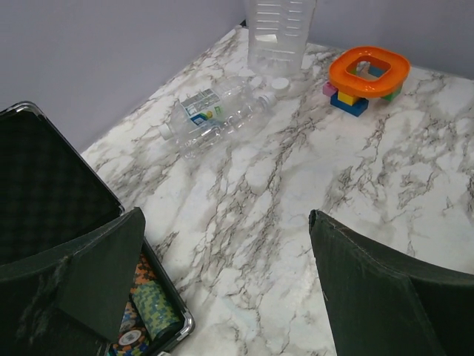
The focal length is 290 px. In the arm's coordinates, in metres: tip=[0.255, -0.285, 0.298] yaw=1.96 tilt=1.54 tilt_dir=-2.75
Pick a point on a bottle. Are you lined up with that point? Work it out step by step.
Bottle: at (219, 113)
Where the gripper would land if lowered vertically: (274, 330)
Error right in the picture ~ -0.073 m
Error up in the picture ~ 0.375 m
Picture right, in the arm's axes = (cos(yaw), sin(yaw)) = (cos(1.96), sin(1.96)) = (-0.379, 0.925)
Picture up, in the arm's axes = (-sin(yaw), cos(yaw)) = (-0.925, -0.379)
Move = error right * picture right + error up * picture up = -0.073 * (-0.379, 0.925) + 0.375 * (-0.925, -0.379) = (-0.319, -0.210) m
New position = tip + move = (0.255, -0.285) + (-0.319, -0.210) = (-0.064, -0.495) m
Distance to move = sqrt((-0.319)**2 + (-0.210)**2) = 0.382 m
Lined up (within 0.02 m)? 0.382 >= 0.02, so no
